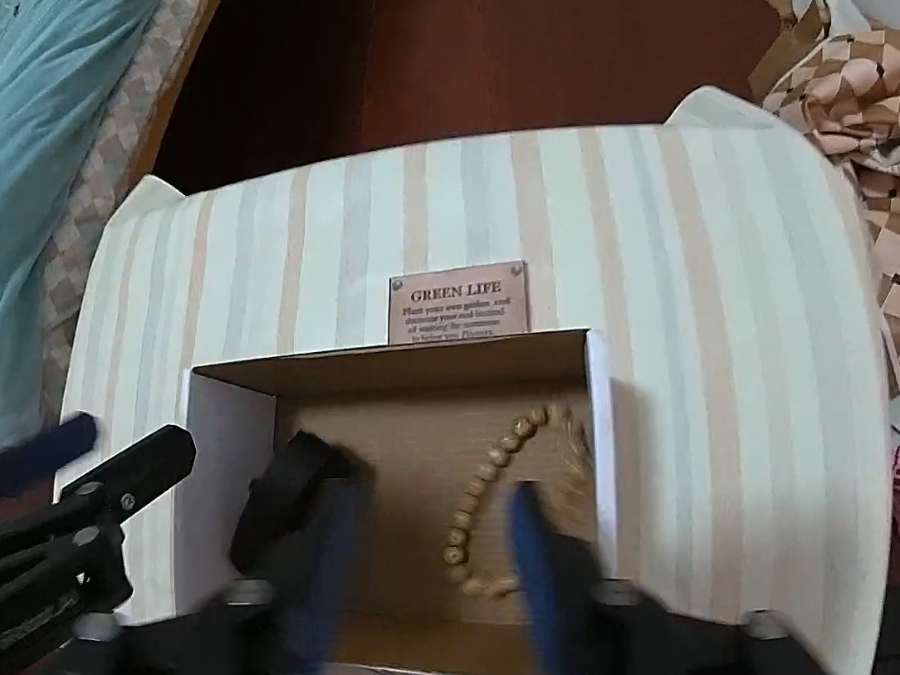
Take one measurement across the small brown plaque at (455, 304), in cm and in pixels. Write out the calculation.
Physical size ≈ 7.4 cm
Endpoints: (388, 313), (528, 296)
Apparent size = √((528 − 388)² + (313 − 296)²) = 141 px
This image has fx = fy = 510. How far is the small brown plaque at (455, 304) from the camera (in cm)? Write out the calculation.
Distance from the camera = focal length × physical size / apparent size = 510 × 7.4 / 141 = 26.8 cm
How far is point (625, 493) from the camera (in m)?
0.21
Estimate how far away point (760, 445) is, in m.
0.20
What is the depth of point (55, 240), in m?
0.42
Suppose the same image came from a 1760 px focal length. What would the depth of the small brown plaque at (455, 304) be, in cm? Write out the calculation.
Distance from the camera = focal length × physical size / apparent size = 1760 × 7.4 / 141 = 92.4 cm
